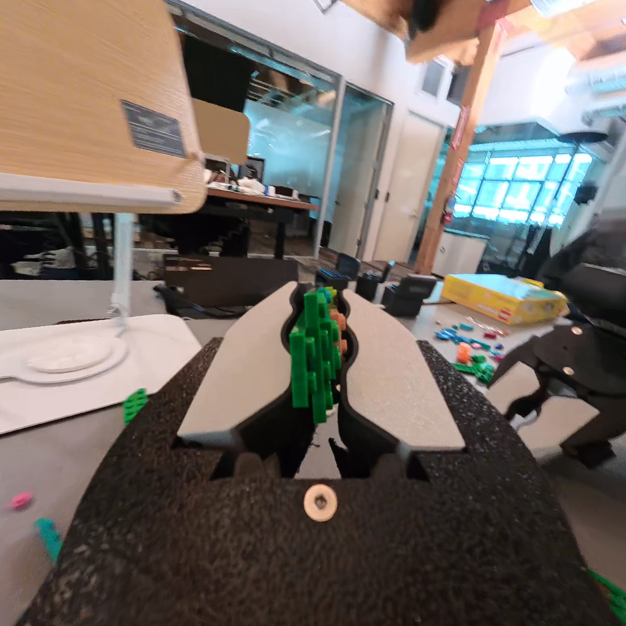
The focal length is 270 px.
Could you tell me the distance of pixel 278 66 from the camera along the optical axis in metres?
3.280

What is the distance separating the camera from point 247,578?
0.041 metres

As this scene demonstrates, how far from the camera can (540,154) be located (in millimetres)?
4631

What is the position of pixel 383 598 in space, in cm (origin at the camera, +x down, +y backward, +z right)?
(4.1, -3.9, 1.0)

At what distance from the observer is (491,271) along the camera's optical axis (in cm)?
483.7

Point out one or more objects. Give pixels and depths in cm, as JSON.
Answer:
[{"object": "yellow box", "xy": [500, 300], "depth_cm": 61.6}, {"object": "grey table", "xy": [43, 456], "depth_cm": 18.7}, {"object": "green brick assembly", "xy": [314, 353], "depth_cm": 7.1}]

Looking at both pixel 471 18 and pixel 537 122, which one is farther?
pixel 537 122

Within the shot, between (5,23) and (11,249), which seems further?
(11,249)

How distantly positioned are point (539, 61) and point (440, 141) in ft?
4.714

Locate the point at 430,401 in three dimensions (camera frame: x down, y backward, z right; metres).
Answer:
(0.023, -0.072, 0.031)

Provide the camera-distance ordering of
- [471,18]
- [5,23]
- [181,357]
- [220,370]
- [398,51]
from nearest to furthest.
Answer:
[220,370] < [5,23] < [181,357] < [471,18] < [398,51]

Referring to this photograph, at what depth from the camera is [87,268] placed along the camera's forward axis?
1.569m

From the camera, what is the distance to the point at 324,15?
3.172m

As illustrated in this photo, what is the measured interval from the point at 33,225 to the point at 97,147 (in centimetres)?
176.1

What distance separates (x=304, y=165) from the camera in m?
3.865

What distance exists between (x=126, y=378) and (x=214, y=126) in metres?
1.478

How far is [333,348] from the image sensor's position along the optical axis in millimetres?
84

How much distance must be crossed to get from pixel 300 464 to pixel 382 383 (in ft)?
0.544
